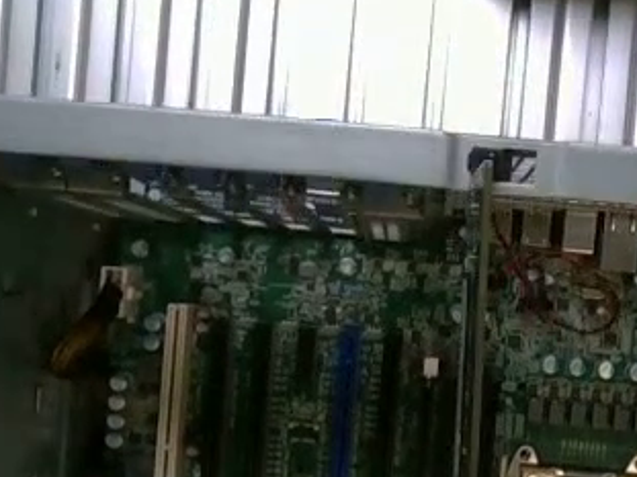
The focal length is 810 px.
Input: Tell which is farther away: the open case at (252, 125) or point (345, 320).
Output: Point (345, 320).
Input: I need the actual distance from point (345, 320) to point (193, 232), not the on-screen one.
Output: 3.3 in.
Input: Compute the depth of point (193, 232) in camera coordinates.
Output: 15.6 in.
